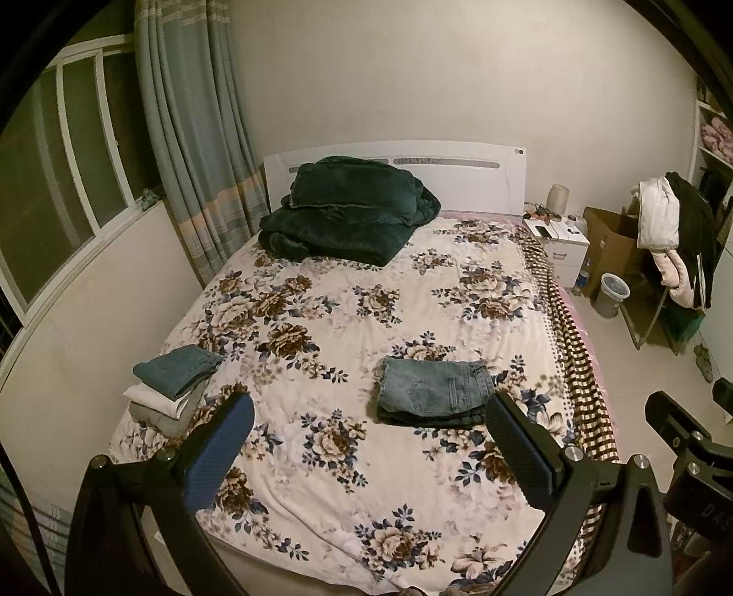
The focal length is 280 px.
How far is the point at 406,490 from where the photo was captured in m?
0.608

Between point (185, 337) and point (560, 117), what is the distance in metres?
2.598

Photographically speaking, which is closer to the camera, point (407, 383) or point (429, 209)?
point (407, 383)

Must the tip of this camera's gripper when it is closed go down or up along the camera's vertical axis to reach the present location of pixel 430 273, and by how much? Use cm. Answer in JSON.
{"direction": "up", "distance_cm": 19.2}

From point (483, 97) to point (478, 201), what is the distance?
74.3 cm

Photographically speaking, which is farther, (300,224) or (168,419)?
(300,224)

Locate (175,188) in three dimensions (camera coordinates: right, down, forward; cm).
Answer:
(-102.3, -64.3, 114.9)

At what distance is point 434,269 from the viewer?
128.7 cm

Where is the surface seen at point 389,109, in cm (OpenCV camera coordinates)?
(15.2, -129.4, 149.1)

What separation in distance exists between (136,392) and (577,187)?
283.1cm

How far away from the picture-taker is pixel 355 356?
0.952 m

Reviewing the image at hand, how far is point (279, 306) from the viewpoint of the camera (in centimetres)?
117.9

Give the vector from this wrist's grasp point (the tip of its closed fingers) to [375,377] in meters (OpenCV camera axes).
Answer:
(0.031, 0.188, 0.752)

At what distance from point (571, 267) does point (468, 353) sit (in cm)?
140.1

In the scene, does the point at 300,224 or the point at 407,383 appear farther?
the point at 300,224

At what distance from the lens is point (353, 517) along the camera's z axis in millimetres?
571

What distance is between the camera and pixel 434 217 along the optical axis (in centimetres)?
166.7

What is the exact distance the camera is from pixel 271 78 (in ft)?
4.521

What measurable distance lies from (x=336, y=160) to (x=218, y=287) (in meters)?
1.064

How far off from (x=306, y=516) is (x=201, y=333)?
0.878 meters

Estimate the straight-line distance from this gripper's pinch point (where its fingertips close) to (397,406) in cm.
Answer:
63.5

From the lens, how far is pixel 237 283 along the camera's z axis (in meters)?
1.330

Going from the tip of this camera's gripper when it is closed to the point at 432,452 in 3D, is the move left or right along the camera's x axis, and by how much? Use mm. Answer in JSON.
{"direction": "right", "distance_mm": 181}

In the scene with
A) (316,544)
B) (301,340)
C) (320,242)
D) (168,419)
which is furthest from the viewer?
(320,242)

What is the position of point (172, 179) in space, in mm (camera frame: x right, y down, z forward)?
(-1028, -680, 1111)

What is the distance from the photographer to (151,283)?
119.6 centimetres

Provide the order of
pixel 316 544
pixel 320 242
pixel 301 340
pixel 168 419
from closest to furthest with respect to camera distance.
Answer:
pixel 316 544 < pixel 168 419 < pixel 301 340 < pixel 320 242
